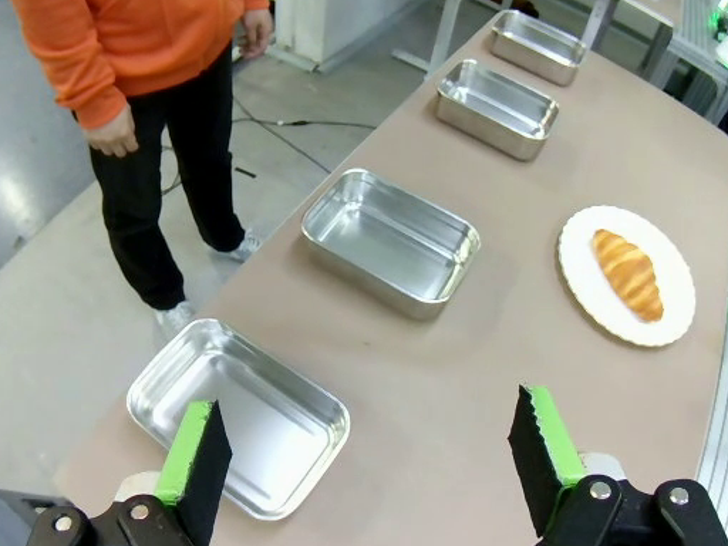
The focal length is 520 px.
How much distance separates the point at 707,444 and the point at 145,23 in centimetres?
108.8

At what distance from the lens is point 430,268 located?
0.61m

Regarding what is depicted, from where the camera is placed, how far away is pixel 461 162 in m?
0.72

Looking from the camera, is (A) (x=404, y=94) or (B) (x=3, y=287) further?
(A) (x=404, y=94)

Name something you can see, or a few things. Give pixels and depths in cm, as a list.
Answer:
- bread (626, 273): 60.9 cm
- pan (239, 413): 47.7 cm

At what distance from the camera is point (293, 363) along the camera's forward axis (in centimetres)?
51.9

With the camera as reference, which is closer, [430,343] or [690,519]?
[690,519]

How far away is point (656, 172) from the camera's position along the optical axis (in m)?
0.79

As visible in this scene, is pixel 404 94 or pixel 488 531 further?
pixel 404 94

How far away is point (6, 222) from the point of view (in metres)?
1.59

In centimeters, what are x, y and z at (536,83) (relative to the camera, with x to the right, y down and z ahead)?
(32.2, -34.7, 87.1)

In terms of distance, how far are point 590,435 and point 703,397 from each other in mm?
197

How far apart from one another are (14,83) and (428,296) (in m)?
2.50

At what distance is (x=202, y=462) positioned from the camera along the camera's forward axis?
0.376 ft

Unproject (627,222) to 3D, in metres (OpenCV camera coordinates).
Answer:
(0.387, -0.073, 0.686)

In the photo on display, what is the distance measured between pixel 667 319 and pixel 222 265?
1.33m

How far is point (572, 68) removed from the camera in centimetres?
84.5

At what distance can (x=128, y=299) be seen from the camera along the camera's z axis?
1.51 metres
